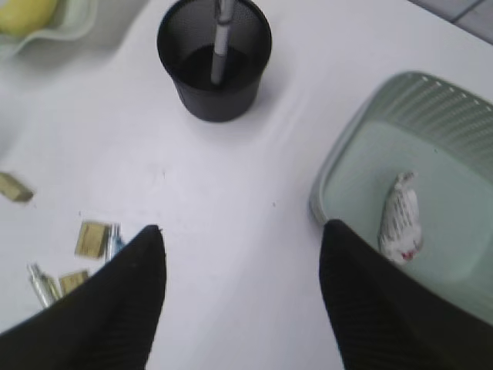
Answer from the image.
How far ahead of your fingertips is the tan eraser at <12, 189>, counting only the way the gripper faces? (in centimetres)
19.7 centimetres
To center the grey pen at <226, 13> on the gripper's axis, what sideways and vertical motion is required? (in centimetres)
left: 0.8 centimetres, up: 6.3 centimetres
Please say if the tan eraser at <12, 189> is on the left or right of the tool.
left
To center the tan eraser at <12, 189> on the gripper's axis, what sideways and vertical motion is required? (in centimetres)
left: 19.5 centimetres, down: 7.7 centimetres
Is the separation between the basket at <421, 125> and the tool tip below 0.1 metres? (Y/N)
N
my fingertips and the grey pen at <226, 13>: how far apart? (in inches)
7.7 inches
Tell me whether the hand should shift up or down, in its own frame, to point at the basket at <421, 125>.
down
